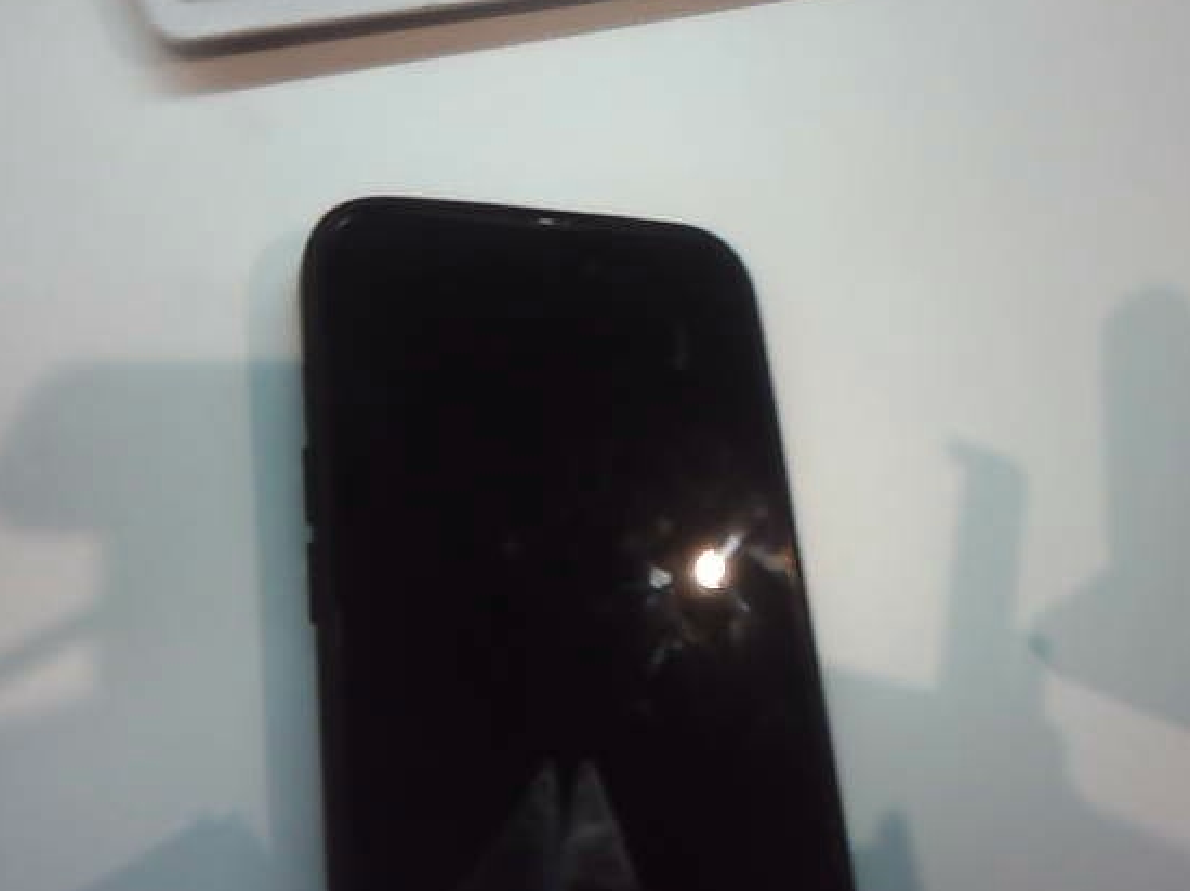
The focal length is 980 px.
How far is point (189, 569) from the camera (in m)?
0.141
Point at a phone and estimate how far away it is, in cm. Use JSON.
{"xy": [576, 736], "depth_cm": 14.8}
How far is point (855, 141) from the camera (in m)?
0.224
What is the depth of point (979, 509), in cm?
21.0
